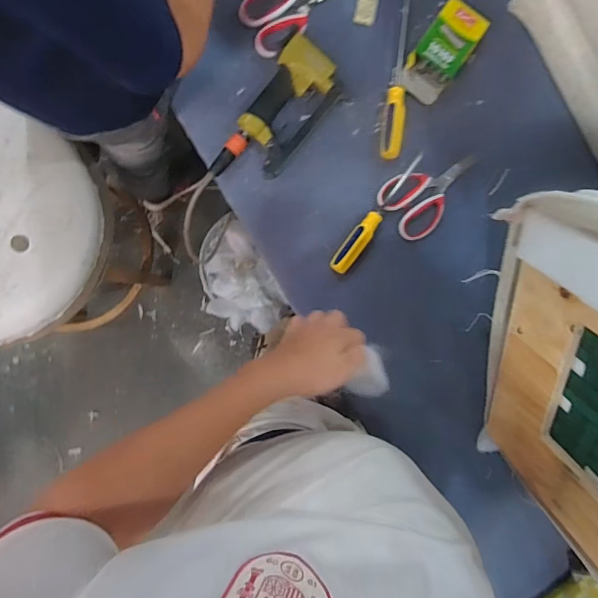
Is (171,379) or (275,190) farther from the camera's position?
(171,379)

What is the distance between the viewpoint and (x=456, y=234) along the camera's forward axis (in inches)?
30.10

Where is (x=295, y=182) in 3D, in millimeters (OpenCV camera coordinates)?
(-6, -196, 745)

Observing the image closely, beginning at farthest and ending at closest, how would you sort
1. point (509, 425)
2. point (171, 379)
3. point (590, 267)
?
1. point (171, 379)
2. point (509, 425)
3. point (590, 267)

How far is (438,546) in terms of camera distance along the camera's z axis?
0.40m

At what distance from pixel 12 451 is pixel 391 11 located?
1708 millimetres

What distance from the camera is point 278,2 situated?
73.5cm

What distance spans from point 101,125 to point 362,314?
50.7 cm

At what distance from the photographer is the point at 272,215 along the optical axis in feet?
2.45

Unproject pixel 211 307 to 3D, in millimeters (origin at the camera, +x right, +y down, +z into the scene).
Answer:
(-229, 23, 1166)

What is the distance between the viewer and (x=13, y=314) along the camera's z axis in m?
0.79

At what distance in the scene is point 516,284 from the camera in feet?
2.01

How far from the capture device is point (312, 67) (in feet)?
2.32

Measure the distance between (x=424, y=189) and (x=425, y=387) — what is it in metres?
0.34

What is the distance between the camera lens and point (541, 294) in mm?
568

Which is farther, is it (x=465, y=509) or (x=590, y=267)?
(x=465, y=509)

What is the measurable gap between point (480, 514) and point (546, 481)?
153mm

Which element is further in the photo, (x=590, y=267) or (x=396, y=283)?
(x=396, y=283)

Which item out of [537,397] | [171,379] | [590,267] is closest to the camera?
[590,267]

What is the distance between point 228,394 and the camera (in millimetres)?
456

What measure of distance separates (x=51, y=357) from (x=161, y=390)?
385 millimetres

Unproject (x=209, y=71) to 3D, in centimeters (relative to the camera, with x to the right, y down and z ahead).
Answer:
(-15.1, -38.4, 74.9)

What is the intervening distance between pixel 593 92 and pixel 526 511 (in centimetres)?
70.1
